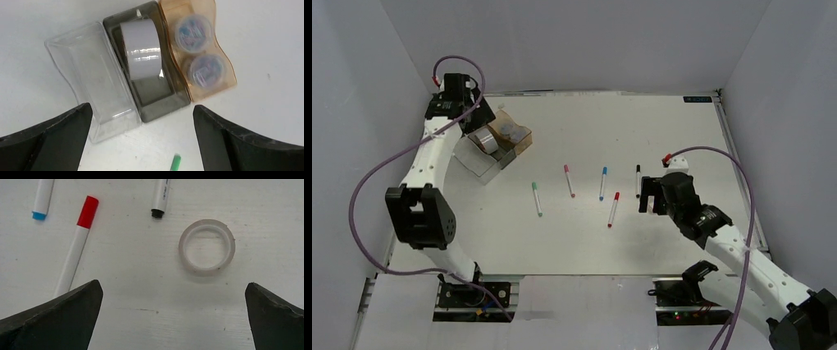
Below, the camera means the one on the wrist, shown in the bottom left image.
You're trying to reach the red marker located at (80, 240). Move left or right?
left
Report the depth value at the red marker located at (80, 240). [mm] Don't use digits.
two hundred forty-seven millimetres
